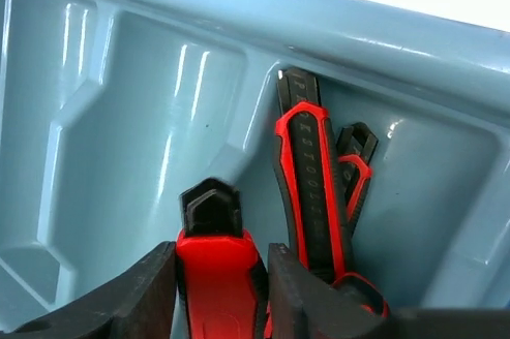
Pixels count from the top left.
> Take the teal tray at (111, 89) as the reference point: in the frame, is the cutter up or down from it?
down
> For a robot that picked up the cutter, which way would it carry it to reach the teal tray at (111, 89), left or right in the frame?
left
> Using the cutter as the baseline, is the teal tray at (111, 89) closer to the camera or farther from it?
farther
